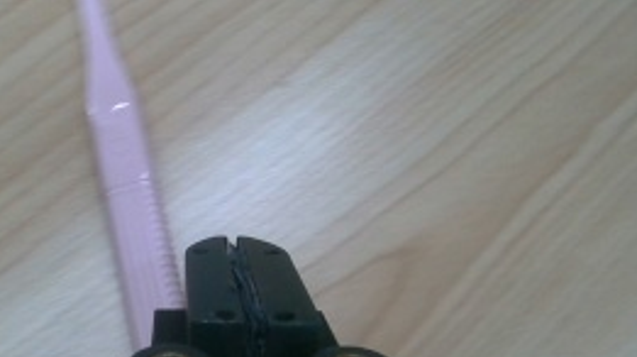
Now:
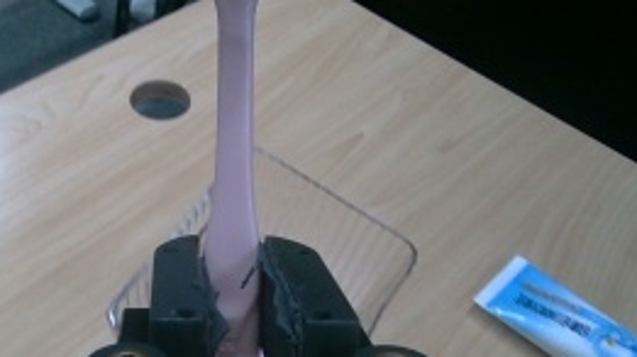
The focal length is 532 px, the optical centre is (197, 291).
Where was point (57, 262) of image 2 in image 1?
out of view
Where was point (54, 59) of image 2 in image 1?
out of view
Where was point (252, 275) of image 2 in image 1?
moved
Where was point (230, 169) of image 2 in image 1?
moved
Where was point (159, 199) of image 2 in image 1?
out of view
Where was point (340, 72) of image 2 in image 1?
out of view
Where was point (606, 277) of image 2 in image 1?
out of view
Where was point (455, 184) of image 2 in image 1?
out of view
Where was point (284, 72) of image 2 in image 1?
out of view
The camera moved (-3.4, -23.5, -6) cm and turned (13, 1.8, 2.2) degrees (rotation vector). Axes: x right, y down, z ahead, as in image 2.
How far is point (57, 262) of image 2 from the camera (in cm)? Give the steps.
In image 1: out of view, so can't triangulate
Depth by eye: about 33.9 cm
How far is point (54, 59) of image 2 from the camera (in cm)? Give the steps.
In image 1: out of view, so can't triangulate
Depth by eye: about 139.8 cm
